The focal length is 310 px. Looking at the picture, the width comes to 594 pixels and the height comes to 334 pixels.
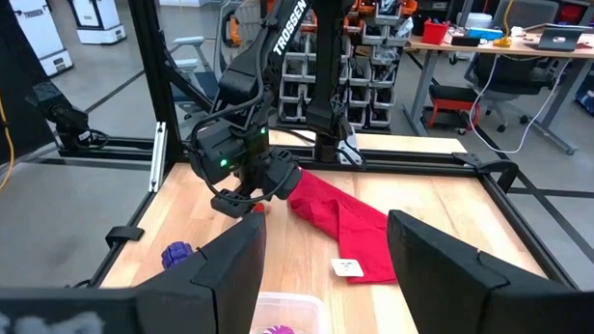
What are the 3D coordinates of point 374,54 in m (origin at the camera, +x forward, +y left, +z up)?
(2.109, -0.524, 0.759)

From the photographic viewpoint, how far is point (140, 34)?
57.0 cm

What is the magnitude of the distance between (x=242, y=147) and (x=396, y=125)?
2.466 m

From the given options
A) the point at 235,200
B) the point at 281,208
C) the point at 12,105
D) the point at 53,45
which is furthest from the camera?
the point at 53,45

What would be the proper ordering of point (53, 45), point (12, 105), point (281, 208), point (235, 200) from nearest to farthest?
point (235, 200) < point (281, 208) < point (12, 105) < point (53, 45)

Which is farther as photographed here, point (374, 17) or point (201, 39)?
point (201, 39)

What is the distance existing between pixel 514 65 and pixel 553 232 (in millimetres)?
1382

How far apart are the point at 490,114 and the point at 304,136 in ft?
9.488

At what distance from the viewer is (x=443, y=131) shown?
2.655 metres

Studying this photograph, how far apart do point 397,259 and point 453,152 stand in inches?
30.99

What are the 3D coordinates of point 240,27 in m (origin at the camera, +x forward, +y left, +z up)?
(2.537, 0.461, 1.136)

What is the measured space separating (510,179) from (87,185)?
85.13 inches

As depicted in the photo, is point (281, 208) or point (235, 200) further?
point (281, 208)

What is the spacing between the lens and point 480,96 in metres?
2.529

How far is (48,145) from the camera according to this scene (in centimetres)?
224.0

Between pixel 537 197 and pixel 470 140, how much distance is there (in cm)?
72.7

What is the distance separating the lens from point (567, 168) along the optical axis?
7.552 ft

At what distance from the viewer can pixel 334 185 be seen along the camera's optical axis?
27.33 inches

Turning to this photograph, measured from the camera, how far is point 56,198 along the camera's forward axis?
180.2cm

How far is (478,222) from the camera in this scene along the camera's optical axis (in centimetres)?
61.3

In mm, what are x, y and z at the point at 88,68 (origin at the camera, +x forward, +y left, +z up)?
(3585, 2431, 1150)

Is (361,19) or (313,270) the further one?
(361,19)

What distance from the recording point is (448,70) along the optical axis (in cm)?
369.9
